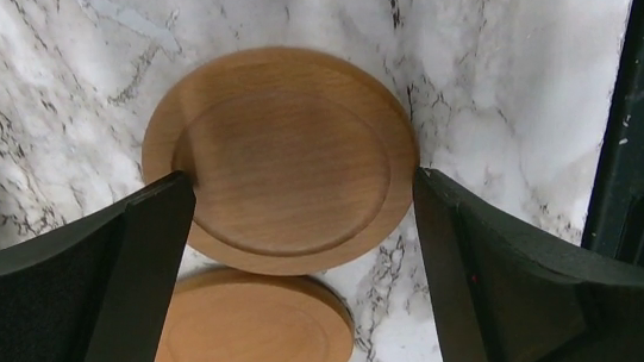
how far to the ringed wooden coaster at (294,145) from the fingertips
0.5 inches
